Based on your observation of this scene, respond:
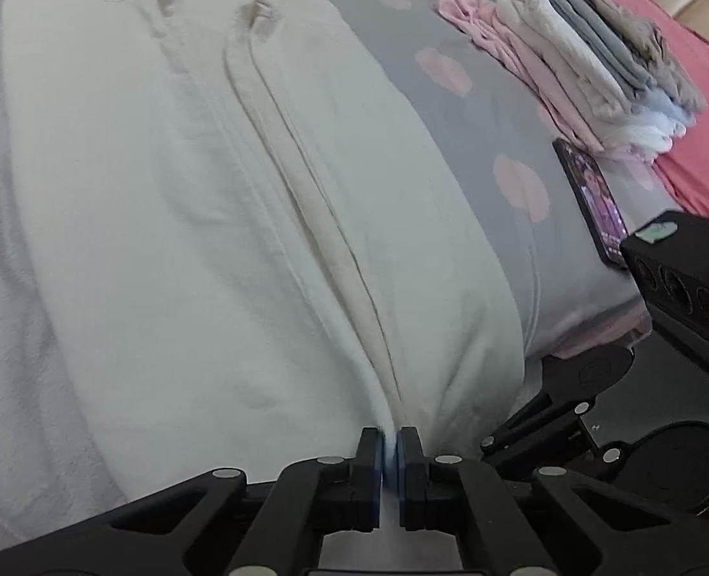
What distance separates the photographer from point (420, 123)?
32.9 cm

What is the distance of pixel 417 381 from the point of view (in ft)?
0.766

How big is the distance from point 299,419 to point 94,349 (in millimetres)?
88

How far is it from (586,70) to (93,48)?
0.476 m

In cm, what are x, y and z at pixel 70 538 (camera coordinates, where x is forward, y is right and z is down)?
(5.8, -4.6, 3.8)

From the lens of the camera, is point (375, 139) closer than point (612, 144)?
Yes

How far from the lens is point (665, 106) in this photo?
455 mm

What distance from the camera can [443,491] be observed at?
102 millimetres

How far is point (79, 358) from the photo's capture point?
167 millimetres

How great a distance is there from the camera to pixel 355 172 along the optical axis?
0.275m

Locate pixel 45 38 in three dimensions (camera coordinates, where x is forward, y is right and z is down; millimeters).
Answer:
(240, -211, -172)

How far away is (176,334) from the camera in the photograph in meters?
0.185

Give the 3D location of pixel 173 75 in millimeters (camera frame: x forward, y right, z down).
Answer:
(254, -110, -129)

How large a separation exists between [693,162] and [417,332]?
2.153 ft

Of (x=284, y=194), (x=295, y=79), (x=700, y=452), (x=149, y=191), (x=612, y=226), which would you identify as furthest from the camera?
(x=612, y=226)

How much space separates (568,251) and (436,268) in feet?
0.557

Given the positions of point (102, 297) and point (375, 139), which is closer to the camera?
point (102, 297)

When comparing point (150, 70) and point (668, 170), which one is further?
point (668, 170)

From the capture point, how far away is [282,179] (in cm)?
25.4

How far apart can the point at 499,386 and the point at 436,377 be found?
58mm

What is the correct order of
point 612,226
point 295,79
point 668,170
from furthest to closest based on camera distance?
point 668,170
point 612,226
point 295,79

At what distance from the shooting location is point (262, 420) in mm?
179

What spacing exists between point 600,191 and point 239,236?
39.9 centimetres
